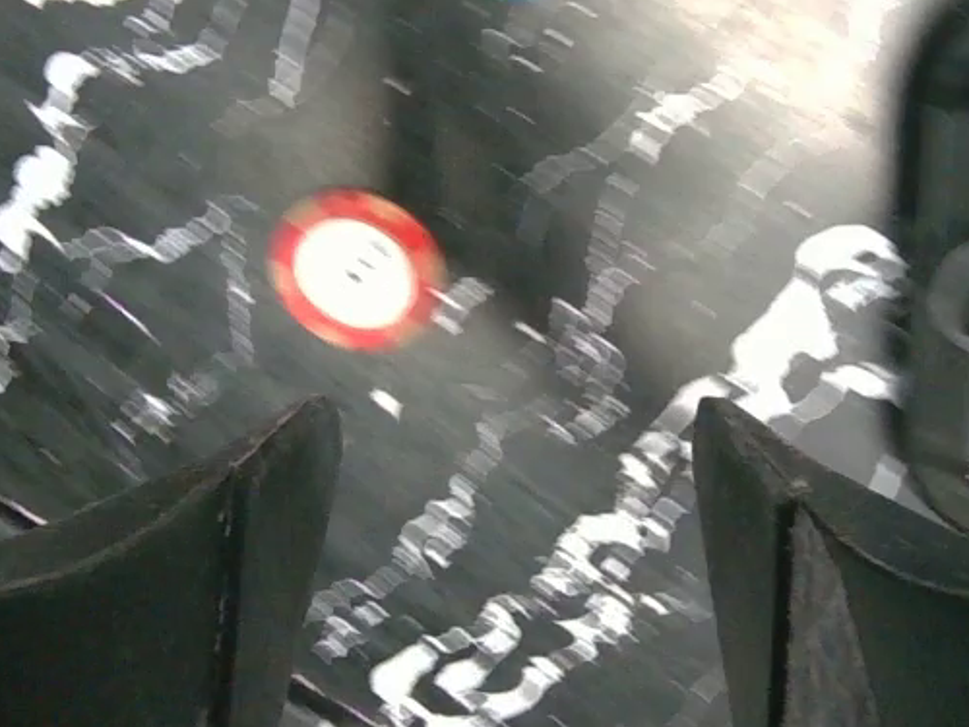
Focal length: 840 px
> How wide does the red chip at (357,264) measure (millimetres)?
42 millimetres
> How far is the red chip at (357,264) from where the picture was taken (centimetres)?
Somewhere near 20.5 centimetres.
